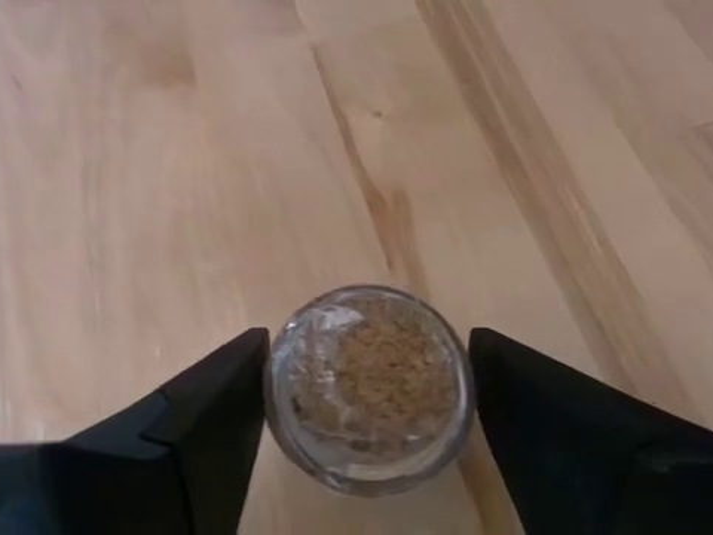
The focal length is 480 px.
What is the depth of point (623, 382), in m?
0.134
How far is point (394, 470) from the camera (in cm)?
8.3
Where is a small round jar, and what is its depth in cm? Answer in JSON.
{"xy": [367, 385], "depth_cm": 8.7}
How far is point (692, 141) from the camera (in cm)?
16.5
